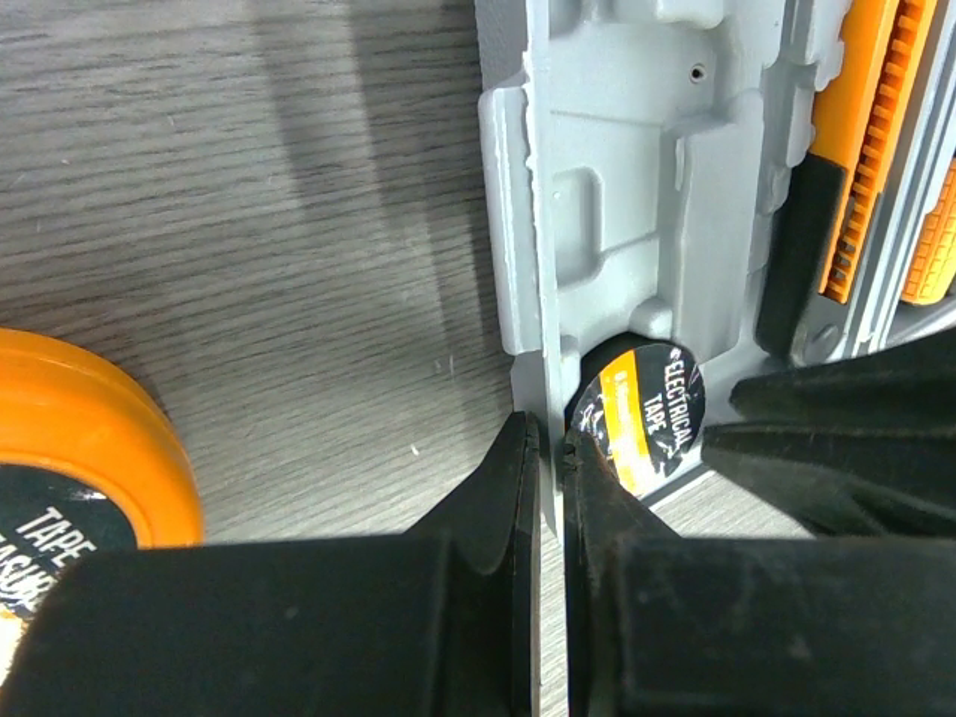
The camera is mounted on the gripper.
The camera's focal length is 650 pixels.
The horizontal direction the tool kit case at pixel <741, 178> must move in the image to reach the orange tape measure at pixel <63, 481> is left.
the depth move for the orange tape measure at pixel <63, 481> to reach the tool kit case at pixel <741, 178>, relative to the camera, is farther
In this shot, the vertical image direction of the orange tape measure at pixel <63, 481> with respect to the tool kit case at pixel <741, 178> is down.
